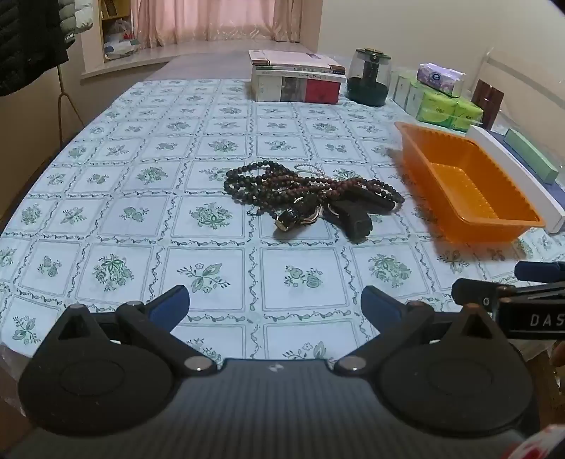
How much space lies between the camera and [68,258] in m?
0.237

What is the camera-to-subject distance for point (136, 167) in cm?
36.7

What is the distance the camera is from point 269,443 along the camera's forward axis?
0.036m

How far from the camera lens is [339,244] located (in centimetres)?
28.8

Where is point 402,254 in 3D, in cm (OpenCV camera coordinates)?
(14.8, 3.5, 28.1)

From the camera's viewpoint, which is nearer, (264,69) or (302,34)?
(264,69)

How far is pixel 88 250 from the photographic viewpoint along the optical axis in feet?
0.813

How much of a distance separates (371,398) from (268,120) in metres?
0.524

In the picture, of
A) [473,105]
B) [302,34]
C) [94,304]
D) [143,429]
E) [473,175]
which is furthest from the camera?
[302,34]

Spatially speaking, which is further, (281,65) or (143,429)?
(281,65)

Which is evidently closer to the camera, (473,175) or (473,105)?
(473,175)

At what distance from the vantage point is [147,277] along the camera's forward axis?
238 millimetres

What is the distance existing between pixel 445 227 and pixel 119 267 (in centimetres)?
39.9

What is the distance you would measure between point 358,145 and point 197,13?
77.63 inches

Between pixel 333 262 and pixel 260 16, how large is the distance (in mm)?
2143

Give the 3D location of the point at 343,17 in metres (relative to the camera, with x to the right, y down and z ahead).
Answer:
(0.369, -1.129, 1.076)

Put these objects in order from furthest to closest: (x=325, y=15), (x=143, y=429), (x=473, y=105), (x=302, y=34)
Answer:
1. (x=302, y=34)
2. (x=325, y=15)
3. (x=473, y=105)
4. (x=143, y=429)

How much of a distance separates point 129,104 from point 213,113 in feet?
0.835

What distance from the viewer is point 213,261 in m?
0.259

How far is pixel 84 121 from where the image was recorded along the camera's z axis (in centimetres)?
132.0

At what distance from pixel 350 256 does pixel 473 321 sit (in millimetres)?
204

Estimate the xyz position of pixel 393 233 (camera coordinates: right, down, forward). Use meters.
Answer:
(0.146, 0.012, 0.304)

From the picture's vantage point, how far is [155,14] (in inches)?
55.32
